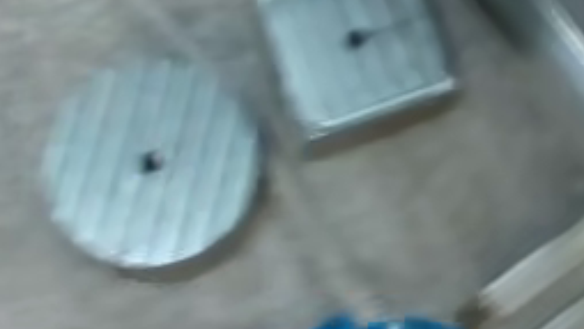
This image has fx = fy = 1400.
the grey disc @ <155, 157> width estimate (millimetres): 50
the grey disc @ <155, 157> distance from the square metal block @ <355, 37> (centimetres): 6
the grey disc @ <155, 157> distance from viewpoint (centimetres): 33
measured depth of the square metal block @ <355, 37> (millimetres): 333
